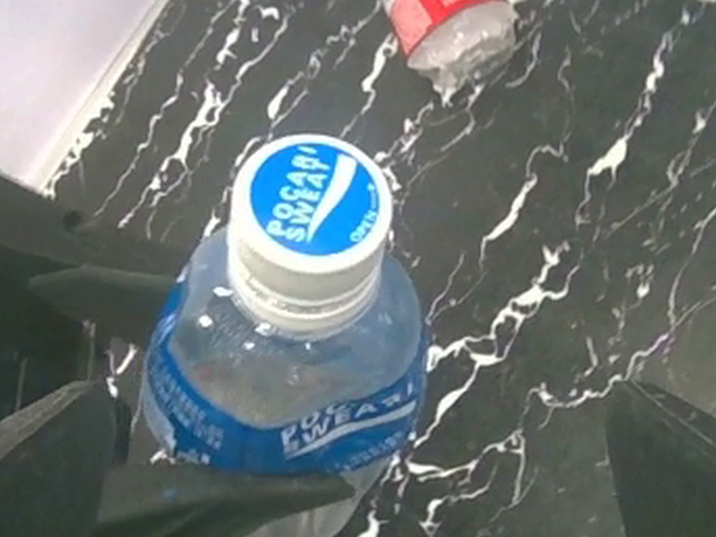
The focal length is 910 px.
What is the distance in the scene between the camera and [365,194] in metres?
0.168

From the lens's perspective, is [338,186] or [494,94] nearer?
[338,186]

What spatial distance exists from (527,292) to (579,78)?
0.463ft

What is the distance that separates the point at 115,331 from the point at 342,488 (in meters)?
0.086

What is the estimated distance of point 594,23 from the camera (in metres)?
0.570

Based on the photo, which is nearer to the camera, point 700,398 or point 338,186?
point 338,186

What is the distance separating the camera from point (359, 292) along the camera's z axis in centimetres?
17.4

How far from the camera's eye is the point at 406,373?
0.211 meters

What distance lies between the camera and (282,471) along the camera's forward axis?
22.6 cm

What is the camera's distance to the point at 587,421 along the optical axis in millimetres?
498

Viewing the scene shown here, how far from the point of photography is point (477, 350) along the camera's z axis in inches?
21.11

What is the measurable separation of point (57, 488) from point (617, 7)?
0.526m

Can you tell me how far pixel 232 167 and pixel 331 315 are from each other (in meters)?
0.487

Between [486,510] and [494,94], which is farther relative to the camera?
[494,94]

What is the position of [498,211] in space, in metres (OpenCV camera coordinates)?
(0.087, -0.035, 0.557)

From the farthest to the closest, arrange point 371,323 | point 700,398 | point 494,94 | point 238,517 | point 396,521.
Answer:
point 494,94 > point 396,521 > point 700,398 > point 238,517 > point 371,323

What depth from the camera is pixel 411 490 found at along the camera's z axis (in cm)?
52.7

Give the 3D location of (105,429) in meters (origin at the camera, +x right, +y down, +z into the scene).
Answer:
(-0.042, 0.027, 0.149)

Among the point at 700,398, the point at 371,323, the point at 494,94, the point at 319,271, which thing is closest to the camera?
the point at 319,271

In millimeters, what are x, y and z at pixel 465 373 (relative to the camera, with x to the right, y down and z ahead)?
(64, 62, 535)

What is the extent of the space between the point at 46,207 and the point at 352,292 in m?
0.112

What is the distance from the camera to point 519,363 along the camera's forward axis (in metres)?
0.524

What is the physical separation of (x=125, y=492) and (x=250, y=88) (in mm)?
480
